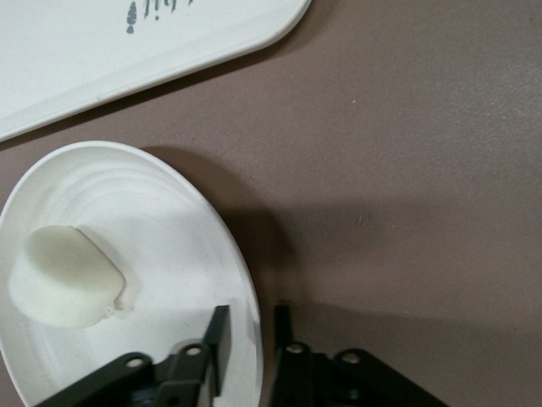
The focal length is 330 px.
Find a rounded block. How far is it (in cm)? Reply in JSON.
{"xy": [63, 275], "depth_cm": 16.6}
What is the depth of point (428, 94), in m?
0.132
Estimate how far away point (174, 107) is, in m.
0.177
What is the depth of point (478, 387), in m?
0.134
